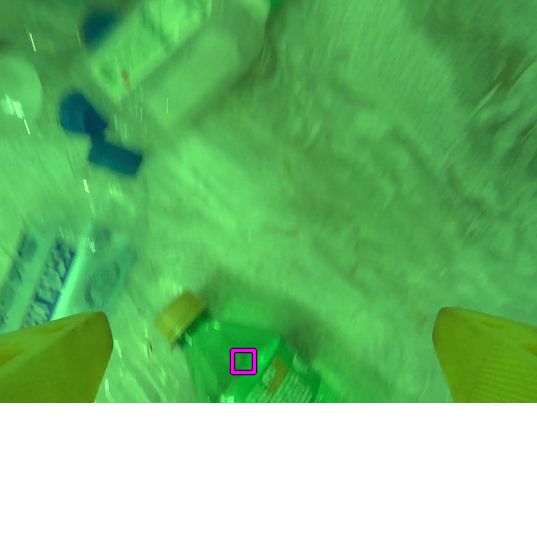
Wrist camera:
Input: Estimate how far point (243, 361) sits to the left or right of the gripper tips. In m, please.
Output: 0.015 m to the left
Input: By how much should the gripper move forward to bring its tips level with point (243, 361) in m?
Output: 0.052 m
